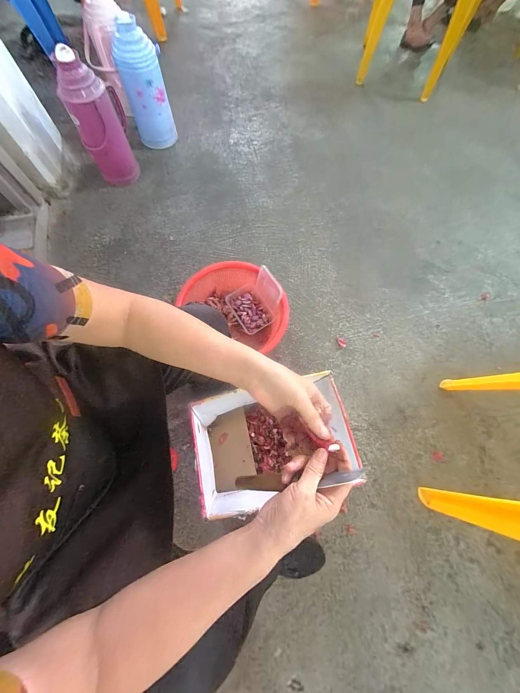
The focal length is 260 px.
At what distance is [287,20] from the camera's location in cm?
156.9

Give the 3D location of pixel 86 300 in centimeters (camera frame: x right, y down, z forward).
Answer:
(-19.7, -5.2, 29.5)

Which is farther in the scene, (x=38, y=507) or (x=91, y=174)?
(x=91, y=174)

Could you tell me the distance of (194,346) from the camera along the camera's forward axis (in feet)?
1.145

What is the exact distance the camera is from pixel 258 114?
127.2 cm

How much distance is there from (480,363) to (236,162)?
126.8 cm

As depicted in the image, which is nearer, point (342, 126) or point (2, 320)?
point (2, 320)

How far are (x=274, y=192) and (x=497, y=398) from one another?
3.699 ft

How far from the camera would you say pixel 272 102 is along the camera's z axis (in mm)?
1319

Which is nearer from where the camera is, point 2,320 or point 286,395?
point 2,320

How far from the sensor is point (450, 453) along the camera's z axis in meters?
0.795

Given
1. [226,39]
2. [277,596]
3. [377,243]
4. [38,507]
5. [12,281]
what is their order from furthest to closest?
[226,39]
[377,243]
[277,596]
[38,507]
[12,281]

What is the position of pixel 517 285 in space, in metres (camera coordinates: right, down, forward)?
(0.985, -0.233, 0.994)

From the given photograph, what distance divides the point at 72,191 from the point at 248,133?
828mm

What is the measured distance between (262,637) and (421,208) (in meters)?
1.524

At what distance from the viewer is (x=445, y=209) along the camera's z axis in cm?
109.4

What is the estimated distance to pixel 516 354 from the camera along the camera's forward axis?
2.936 feet

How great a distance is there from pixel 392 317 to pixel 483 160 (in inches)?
36.48

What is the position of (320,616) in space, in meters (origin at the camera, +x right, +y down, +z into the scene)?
(0.153, 0.683, 0.656)

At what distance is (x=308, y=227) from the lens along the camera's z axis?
1060 mm

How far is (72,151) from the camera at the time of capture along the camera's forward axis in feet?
3.689

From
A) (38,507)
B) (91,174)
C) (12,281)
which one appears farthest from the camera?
(91,174)

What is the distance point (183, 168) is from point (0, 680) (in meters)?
1.413
